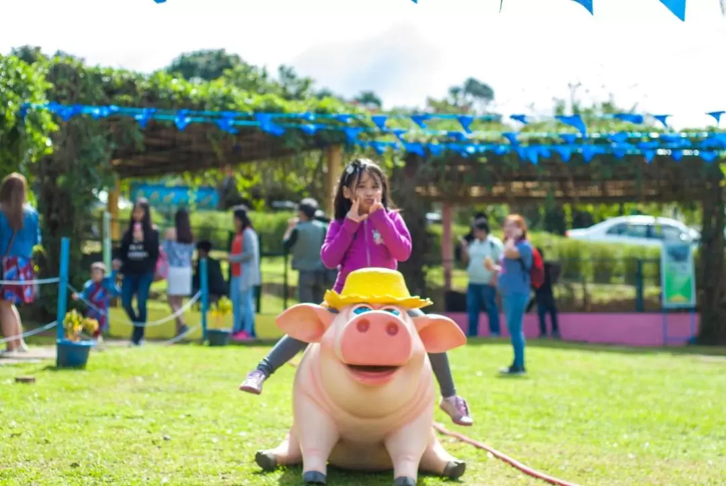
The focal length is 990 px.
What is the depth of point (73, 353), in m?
8.289
